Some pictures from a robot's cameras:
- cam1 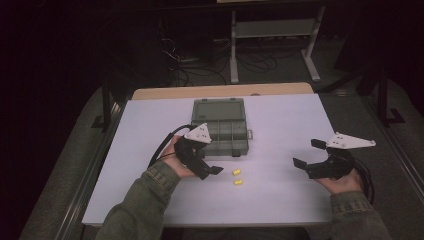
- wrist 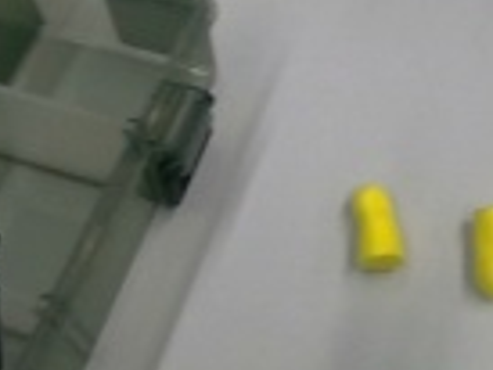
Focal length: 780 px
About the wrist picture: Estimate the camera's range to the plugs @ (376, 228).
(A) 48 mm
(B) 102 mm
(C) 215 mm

C

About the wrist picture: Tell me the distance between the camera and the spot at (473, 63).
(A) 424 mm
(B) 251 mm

B

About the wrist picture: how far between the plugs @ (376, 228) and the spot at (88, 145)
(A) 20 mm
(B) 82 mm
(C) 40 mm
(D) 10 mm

B

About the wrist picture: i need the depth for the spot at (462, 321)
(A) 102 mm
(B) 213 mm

B

